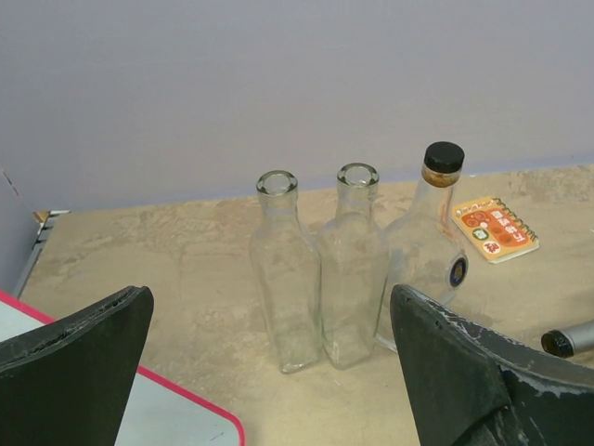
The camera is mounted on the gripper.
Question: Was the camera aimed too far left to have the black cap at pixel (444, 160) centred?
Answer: yes

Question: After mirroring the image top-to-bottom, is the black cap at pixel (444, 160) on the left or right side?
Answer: right

